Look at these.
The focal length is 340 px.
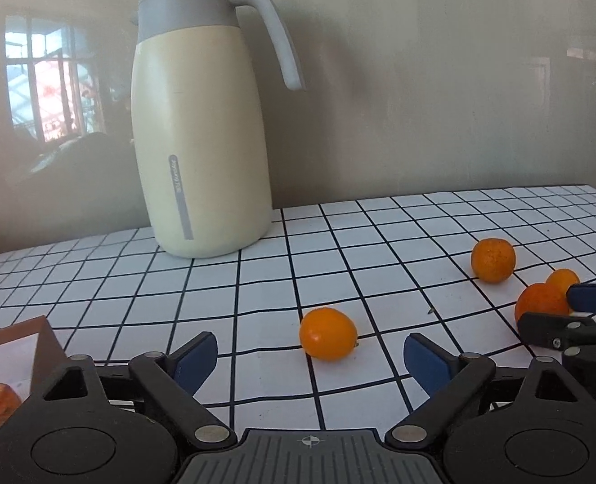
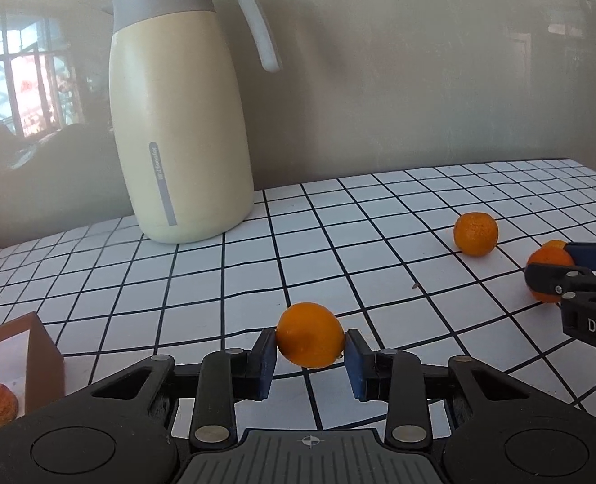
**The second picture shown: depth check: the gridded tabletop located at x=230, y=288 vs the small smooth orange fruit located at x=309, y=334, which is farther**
My answer is the gridded tabletop.

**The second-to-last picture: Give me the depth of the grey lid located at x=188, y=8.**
Roughly 22.9 centimetres.

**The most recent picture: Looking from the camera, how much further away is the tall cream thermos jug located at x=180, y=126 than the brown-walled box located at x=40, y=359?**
It's 11.4 centimetres farther away.

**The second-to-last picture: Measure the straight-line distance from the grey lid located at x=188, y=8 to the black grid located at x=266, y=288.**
They're about 25.2 centimetres apart.

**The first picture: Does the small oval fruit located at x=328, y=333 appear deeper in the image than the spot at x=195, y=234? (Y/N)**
N

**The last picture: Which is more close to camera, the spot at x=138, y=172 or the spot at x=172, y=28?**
It's the spot at x=172, y=28.

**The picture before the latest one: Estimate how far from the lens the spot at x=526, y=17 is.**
Close to 35.2 centimetres.

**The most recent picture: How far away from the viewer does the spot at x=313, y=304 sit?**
Roughly 14.9 centimetres.

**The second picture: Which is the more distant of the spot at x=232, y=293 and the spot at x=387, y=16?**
The spot at x=387, y=16 is deeper.

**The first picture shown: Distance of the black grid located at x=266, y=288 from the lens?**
Its depth is about 26.9 centimetres.

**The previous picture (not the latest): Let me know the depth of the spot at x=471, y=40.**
Around 37.3 centimetres.

